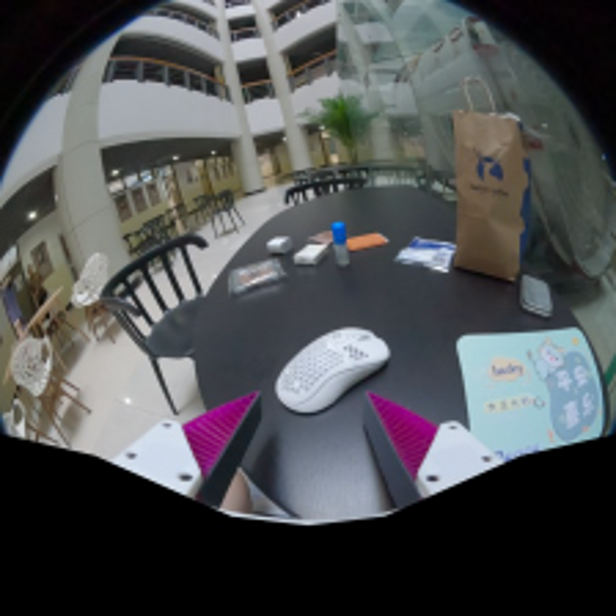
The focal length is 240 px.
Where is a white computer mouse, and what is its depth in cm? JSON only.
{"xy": [339, 361], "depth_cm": 21.8}
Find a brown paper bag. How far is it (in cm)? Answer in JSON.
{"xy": [493, 180], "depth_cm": 23.3}
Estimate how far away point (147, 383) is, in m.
1.410
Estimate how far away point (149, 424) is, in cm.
109.1
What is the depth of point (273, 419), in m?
0.215
